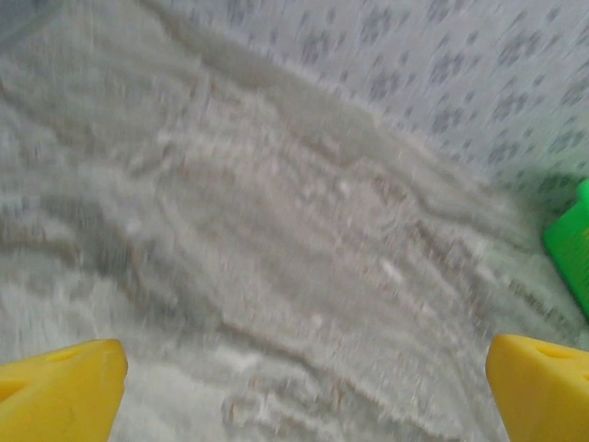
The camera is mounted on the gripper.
distance to the point at (479, 99) minus distance to the point at (169, 314) (metres):
0.250
the point at (9, 278) range from camera (metres):
0.244
camera depth of the point at (227, 307) (metres):
0.297
more distant of the point at (170, 247) / the point at (243, 145):
point at (243, 145)
the point at (479, 99) to the point at (552, 228) dist (metres):
0.224
camera depth of the point at (552, 228) (metres):
0.541
